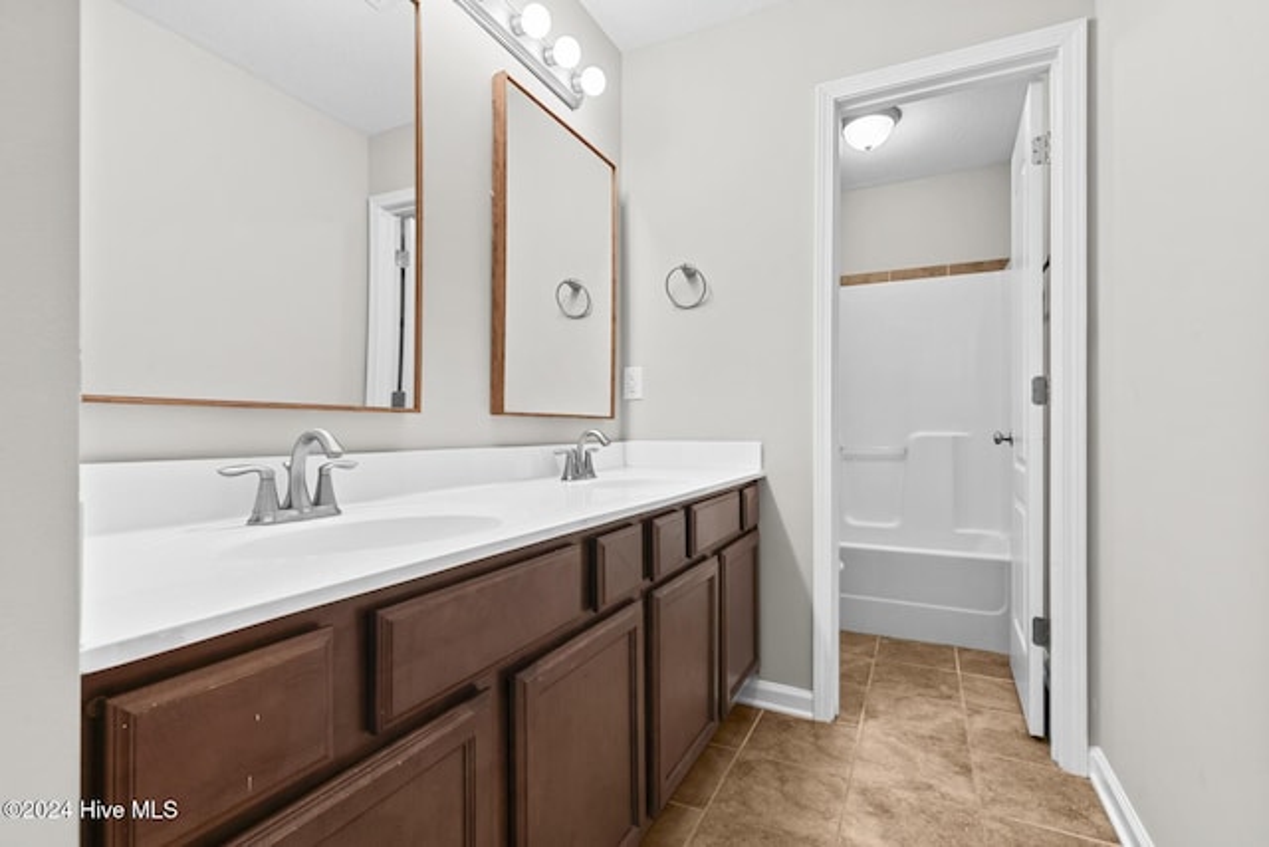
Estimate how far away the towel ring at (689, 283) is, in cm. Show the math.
Edge pixels: (686, 262), (686, 310)
Actual span ≈ 17.1 cm
Apparent span = 310 - 262 = 48 px
Focal length ≈ 590 px
Distance from the camera = focal length × actual span / apparent span = 590 × 17.1 / 48 = 210.2 cm
